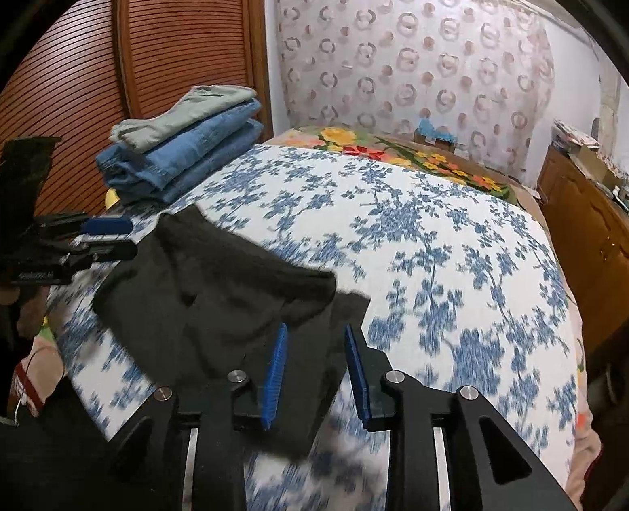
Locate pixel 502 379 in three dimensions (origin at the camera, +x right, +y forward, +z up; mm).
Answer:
(145, 141, -91)

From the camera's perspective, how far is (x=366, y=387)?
0.240ft

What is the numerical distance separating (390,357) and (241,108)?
43.3cm

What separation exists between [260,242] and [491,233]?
27.5 cm

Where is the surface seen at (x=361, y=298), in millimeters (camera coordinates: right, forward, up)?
(35, 187, -31)

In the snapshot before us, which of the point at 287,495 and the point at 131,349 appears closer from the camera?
the point at 287,495

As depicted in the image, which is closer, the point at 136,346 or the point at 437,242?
the point at 136,346

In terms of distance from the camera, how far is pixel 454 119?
1551mm

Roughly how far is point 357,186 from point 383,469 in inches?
12.16

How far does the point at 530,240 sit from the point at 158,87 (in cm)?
116.6

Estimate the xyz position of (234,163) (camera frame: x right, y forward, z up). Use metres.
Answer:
(-0.136, 0.407, 0.158)

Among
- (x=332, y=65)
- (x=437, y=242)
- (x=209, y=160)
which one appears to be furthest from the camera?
(x=332, y=65)

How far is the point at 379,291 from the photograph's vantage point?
20.7 cm

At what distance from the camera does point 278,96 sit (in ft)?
6.526

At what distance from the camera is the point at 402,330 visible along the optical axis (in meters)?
0.180

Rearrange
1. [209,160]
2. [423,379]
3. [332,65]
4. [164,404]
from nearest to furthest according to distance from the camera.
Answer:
1. [164,404]
2. [423,379]
3. [209,160]
4. [332,65]

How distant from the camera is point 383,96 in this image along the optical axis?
167.7 cm

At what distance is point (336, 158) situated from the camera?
1.311 ft

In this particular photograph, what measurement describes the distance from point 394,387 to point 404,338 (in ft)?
0.377

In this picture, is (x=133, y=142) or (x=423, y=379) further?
(x=133, y=142)

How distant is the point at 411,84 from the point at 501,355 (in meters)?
2.024

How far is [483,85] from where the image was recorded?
1.262m

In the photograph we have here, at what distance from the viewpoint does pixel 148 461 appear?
3.8 centimetres
